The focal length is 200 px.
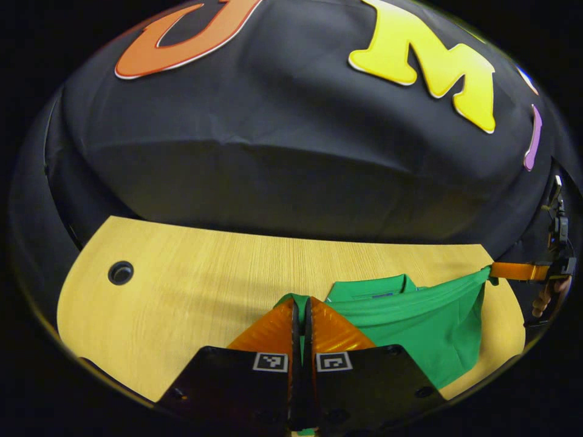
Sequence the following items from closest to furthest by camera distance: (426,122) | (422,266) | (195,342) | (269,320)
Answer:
(269,320) → (195,342) → (426,122) → (422,266)

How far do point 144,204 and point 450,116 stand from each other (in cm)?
57.0

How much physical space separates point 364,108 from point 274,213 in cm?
22.9

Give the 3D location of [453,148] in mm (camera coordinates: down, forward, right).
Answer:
(-143, 228, 277)

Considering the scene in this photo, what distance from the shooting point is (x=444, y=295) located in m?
0.224

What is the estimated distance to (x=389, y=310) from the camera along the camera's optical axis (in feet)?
0.667

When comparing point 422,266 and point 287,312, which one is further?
point 422,266

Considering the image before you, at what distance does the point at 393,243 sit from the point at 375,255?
0.085 metres

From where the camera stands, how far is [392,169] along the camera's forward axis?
0.870 ft

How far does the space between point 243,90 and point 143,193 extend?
0.259 metres

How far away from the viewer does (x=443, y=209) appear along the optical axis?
0.320 meters

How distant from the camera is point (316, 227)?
0.339 metres

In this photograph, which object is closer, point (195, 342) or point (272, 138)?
point (195, 342)

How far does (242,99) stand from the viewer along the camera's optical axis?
0.676 ft

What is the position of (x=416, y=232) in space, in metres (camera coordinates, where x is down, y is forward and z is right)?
(0.033, 0.362, 0.272)

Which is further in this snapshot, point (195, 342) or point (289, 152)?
point (289, 152)

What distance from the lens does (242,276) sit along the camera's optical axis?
257mm

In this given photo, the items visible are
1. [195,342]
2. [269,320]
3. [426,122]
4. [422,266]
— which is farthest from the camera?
[422,266]

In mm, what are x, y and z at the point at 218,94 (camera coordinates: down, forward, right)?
(-188, 198, -101)

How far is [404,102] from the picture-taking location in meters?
0.198

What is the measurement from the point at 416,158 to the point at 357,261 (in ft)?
0.731

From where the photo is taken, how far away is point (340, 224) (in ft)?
1.108

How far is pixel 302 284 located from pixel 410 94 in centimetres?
36.0
